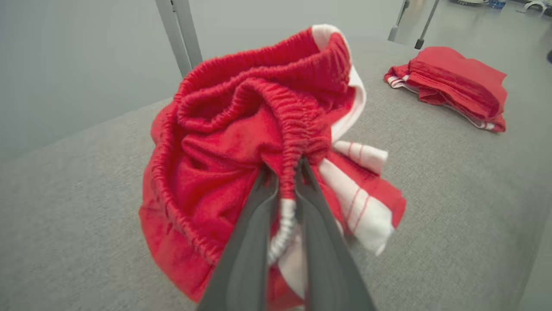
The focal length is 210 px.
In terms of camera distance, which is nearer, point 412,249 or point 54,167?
point 412,249

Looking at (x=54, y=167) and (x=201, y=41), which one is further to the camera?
(x=201, y=41)

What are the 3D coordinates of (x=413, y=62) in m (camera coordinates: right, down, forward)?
(0.220, -0.137, 0.334)

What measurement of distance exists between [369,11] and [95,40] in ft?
3.232

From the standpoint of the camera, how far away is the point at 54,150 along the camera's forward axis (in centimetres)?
26.7

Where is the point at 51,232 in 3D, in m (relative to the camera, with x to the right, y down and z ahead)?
(-0.210, 0.079, 0.185)

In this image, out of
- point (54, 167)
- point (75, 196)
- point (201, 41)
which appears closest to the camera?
point (75, 196)

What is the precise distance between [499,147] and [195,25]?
0.680 m

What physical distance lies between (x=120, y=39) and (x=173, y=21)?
132mm

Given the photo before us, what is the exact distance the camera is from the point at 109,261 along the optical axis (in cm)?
16.9

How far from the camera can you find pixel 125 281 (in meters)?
0.160

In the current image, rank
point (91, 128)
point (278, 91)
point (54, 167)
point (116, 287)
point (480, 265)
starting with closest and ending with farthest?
point (278, 91), point (116, 287), point (480, 265), point (54, 167), point (91, 128)

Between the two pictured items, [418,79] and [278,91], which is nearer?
[278,91]

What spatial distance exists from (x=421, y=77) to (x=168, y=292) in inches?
16.30

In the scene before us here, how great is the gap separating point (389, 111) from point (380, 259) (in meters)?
0.212

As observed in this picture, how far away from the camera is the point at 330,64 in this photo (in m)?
0.092

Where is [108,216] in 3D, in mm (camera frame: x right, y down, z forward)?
(-161, 65, 196)

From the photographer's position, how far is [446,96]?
0.303 metres

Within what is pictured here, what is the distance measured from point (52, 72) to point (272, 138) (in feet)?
2.011

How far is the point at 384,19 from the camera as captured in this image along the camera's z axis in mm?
986

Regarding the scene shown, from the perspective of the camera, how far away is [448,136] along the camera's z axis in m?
0.277

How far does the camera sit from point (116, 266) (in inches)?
6.55

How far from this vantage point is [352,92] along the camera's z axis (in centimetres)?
10.7
